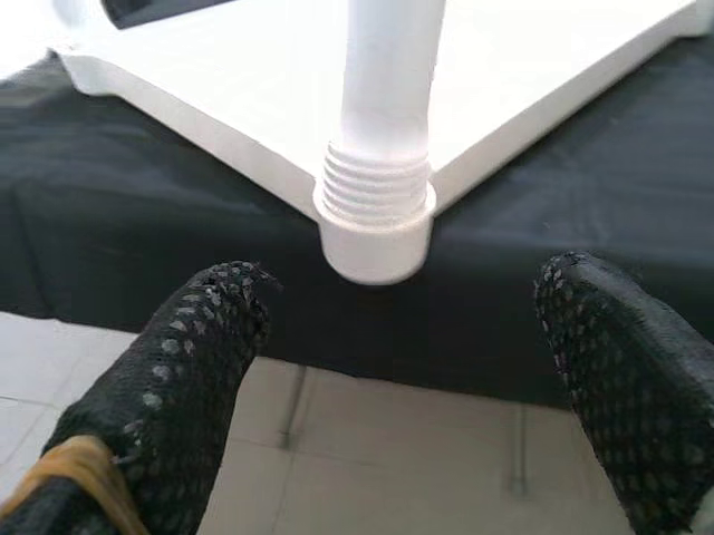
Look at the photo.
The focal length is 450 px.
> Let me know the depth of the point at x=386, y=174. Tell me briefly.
Maybe 0.18 m.
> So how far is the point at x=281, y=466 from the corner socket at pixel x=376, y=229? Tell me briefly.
They're about 0.77 m apart.
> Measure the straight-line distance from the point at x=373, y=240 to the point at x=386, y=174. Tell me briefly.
Around 0.03 m.
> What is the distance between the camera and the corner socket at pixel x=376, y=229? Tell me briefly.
Somewhere near 0.20 m.
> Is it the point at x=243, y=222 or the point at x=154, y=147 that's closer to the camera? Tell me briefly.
It looks like the point at x=243, y=222 is nearer.
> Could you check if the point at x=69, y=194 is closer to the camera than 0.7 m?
yes
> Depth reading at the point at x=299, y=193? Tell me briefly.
Maybe 0.24 m.
